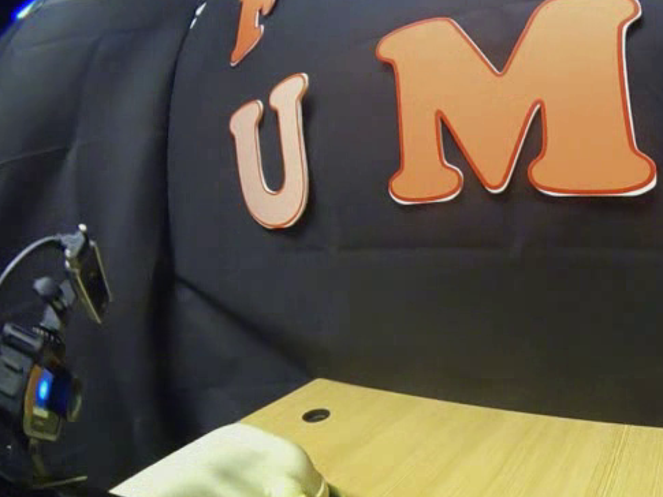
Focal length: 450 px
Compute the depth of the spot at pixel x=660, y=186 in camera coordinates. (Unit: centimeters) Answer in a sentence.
The spot at pixel x=660, y=186 lies at roughly 37.6 cm from the camera.
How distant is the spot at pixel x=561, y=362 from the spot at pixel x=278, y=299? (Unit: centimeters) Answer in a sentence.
A straight line from the spot at pixel x=278, y=299 to the spot at pixel x=561, y=362 would be 57.6 cm long.
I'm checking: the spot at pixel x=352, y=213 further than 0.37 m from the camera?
yep
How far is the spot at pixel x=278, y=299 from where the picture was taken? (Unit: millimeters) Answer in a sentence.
The z-distance from the camera to the spot at pixel x=278, y=299 is 905 mm.
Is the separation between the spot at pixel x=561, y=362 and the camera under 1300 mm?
yep
